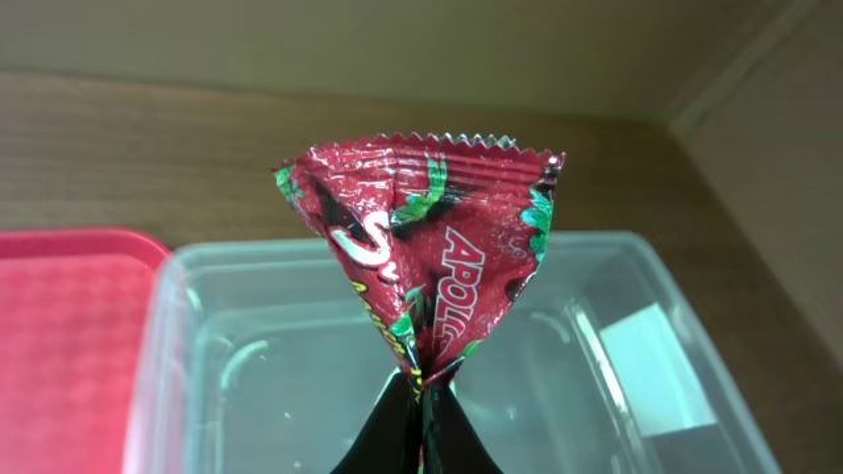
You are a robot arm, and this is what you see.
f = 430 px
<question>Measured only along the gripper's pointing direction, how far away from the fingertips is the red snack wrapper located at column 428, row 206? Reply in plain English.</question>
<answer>The axial distance from the jaws to the red snack wrapper located at column 428, row 206 is 1 cm.</answer>
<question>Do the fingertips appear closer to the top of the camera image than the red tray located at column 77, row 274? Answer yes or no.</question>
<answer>No.</answer>
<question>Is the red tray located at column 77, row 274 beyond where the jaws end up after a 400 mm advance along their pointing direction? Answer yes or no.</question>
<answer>no</answer>
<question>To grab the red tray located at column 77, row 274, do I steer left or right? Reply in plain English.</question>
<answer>Relative to my fingers, the red tray located at column 77, row 274 is on my left.</answer>
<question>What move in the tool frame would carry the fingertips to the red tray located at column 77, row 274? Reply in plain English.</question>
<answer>The hand-frame displacement from the fingertips to the red tray located at column 77, row 274 is 23 cm left, 7 cm down and 17 cm forward.</answer>
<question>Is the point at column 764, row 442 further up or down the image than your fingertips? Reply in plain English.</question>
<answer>In the image, the point at column 764, row 442 appears further down.</answer>
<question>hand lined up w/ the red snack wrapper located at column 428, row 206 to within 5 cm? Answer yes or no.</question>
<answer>yes</answer>
